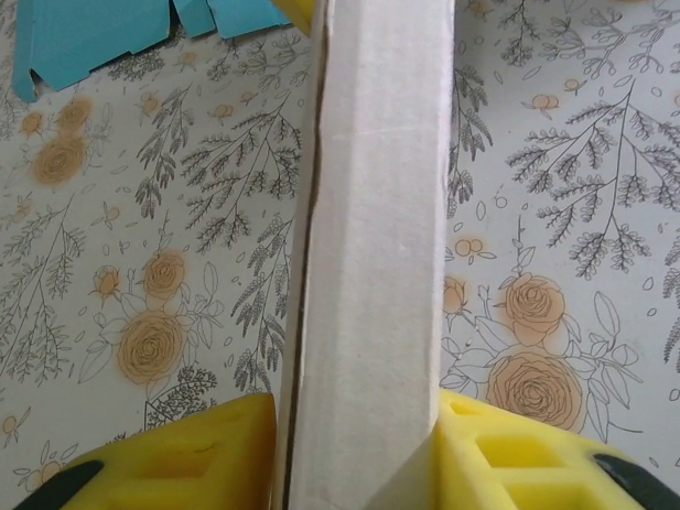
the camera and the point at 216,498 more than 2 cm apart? Yes
